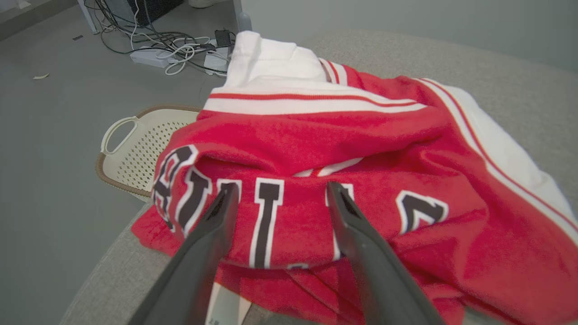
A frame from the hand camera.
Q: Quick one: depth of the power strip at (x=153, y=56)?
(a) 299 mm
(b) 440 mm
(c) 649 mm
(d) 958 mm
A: d
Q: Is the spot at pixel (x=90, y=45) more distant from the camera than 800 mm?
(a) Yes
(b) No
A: a
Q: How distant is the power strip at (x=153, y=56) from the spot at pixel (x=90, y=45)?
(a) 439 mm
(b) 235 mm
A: a
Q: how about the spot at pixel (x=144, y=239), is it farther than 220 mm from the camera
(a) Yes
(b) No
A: b
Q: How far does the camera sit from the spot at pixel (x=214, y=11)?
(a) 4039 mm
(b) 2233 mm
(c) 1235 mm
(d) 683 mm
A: c
